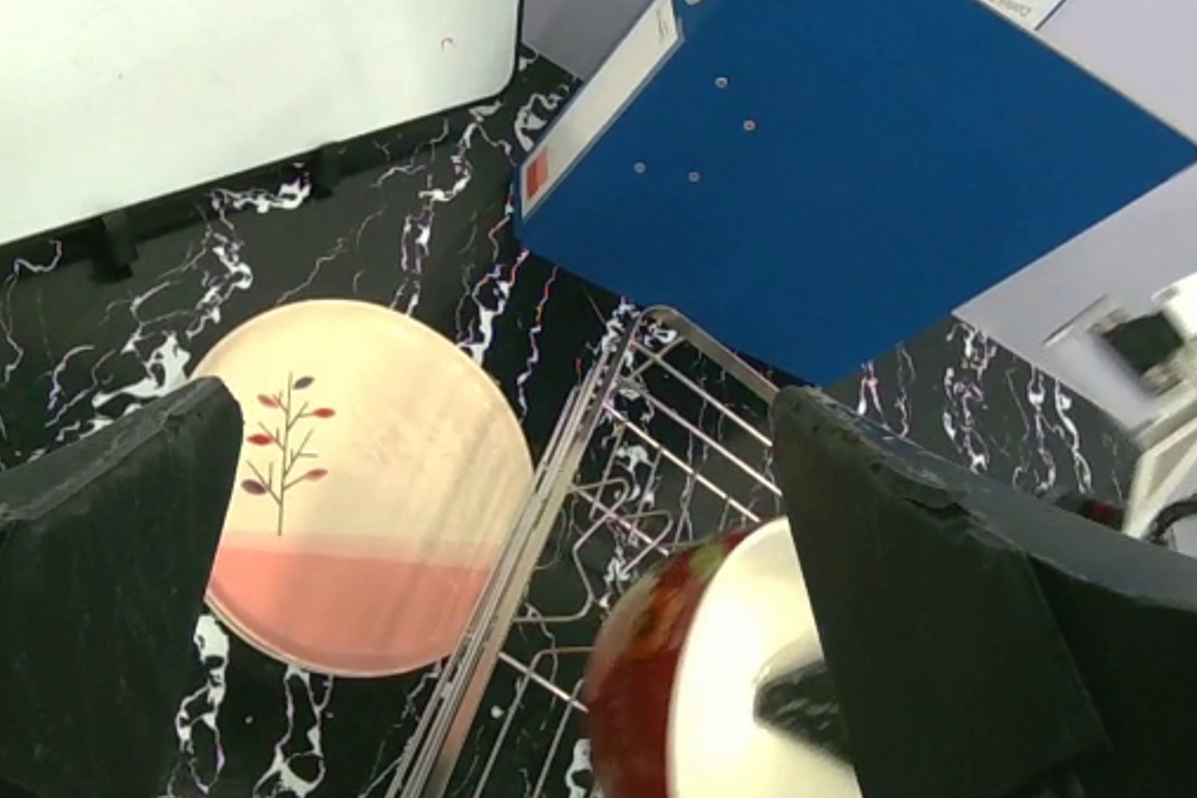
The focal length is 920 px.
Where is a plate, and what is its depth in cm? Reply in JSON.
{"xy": [383, 485], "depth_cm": 50.5}
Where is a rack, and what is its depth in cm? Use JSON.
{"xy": [662, 452], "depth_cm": 63.0}
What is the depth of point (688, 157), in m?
0.567
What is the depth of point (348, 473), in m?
0.498
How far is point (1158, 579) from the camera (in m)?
0.077
